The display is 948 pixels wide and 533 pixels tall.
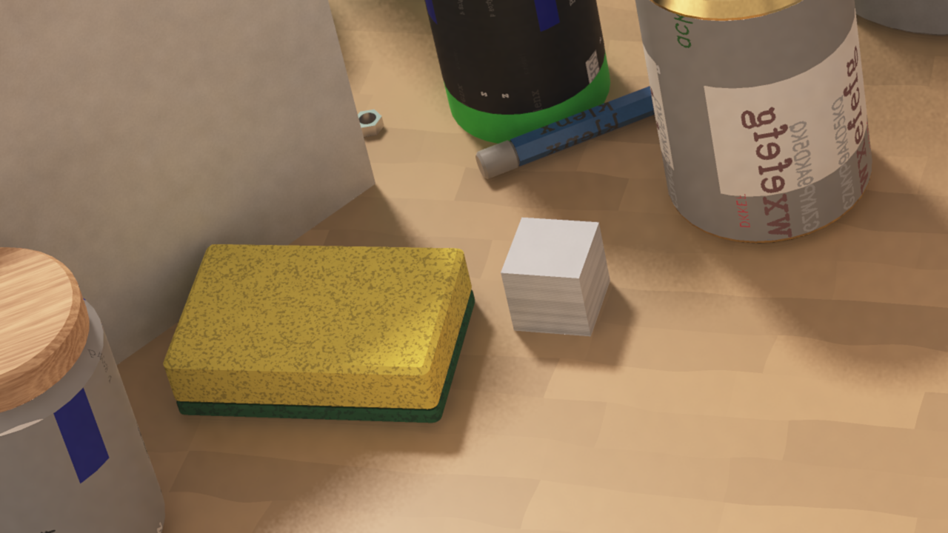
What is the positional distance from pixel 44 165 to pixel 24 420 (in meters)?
0.114

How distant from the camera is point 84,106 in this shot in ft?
3.373

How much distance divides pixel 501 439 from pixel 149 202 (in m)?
0.151

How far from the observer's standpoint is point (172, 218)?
1.079 meters

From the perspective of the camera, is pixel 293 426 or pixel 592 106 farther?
pixel 592 106

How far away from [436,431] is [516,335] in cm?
5.1

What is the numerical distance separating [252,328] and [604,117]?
0.165 meters

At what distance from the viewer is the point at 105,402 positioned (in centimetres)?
97.1

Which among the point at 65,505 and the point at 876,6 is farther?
the point at 876,6

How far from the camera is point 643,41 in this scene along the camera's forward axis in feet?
3.446

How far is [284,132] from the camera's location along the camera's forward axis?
1.097 m

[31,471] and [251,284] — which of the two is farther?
[251,284]

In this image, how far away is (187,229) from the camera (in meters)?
1.086

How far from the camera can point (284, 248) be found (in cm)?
108.3

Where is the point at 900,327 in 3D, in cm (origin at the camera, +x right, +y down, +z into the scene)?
(14.5, 2.1, 103.9)

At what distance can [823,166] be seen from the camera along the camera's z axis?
1.058m

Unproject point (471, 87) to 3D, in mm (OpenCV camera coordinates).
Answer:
(-1, -66, 1131)
